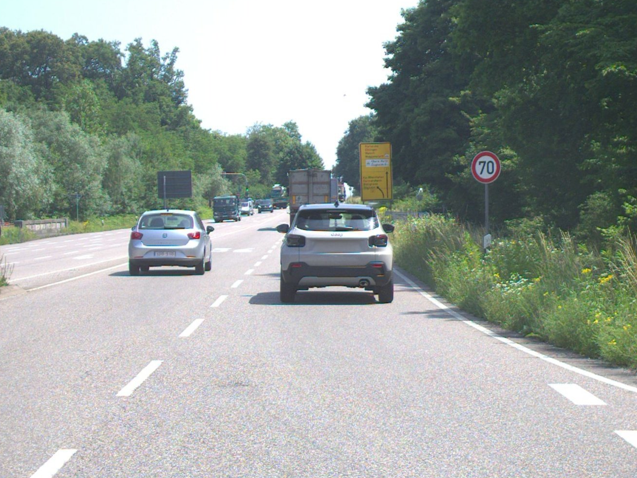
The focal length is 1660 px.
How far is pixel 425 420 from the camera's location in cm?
1196

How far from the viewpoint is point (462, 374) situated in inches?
606

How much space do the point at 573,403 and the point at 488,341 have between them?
5828 millimetres

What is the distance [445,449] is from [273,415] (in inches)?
81.6

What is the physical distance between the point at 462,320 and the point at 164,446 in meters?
12.1

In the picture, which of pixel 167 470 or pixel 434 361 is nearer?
pixel 167 470

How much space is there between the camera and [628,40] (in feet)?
99.4

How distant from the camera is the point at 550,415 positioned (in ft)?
40.7

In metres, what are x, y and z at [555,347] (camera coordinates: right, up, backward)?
(2.62, -1.19, -18.33)

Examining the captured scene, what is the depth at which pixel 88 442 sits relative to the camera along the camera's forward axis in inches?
427

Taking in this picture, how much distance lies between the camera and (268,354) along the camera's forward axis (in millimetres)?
17197

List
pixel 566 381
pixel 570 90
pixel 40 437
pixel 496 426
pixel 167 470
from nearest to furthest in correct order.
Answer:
pixel 167 470 < pixel 40 437 < pixel 496 426 < pixel 566 381 < pixel 570 90

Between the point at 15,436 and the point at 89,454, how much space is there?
37.1 inches

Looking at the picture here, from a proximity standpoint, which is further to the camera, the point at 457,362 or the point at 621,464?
the point at 457,362

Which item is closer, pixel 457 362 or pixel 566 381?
pixel 566 381

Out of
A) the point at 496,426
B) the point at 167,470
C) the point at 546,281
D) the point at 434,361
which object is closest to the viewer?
the point at 167,470

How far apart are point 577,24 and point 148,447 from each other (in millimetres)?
23449

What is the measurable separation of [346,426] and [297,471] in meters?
1.88

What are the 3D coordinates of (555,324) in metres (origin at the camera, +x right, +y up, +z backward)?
(2.64, -0.94, -18.50)

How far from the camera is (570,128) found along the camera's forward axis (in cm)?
3609

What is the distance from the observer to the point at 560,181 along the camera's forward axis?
65820mm

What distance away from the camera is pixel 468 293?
26.2 m

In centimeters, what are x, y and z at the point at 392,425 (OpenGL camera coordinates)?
(52, -132, -1179)
